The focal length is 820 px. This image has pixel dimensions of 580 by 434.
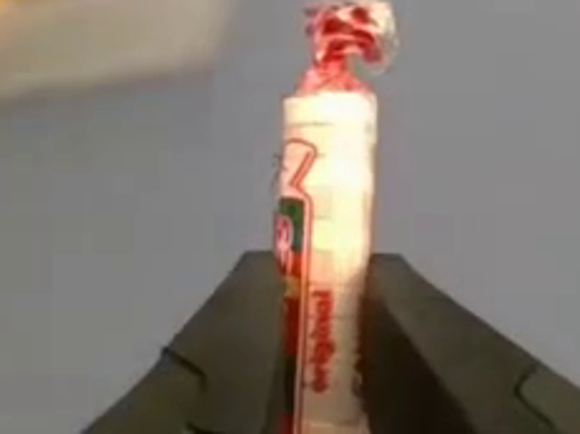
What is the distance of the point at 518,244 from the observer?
250 millimetres

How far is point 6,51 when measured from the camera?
0.25 meters

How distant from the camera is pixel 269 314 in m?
0.09

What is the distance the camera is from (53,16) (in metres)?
0.24

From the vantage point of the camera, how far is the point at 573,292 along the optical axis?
244mm

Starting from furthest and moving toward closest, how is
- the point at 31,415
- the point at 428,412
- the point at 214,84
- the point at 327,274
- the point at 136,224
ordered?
1. the point at 214,84
2. the point at 136,224
3. the point at 31,415
4. the point at 327,274
5. the point at 428,412

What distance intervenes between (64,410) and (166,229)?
0.06 metres

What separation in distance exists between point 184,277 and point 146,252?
14 millimetres

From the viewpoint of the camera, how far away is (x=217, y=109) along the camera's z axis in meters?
0.27

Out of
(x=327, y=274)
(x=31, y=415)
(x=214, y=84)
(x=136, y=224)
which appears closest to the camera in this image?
(x=327, y=274)

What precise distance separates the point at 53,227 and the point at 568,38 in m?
0.18

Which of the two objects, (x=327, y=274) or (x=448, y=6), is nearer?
(x=327, y=274)

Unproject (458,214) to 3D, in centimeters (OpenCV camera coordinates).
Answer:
(5.1, -0.1, 25.3)

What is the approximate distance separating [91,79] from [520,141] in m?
0.14

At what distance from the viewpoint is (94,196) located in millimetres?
254

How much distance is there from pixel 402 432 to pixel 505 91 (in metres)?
0.20

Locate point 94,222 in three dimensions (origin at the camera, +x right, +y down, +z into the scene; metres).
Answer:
(-0.061, 0.001, 0.250)

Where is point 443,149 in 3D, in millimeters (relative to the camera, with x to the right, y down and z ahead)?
(49, -22, 263)

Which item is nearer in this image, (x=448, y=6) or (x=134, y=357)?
(x=134, y=357)

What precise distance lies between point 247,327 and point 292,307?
0.055 feet

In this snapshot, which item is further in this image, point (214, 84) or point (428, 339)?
point (214, 84)

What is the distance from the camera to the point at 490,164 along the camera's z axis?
0.854ft

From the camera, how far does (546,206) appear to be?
0.26 m
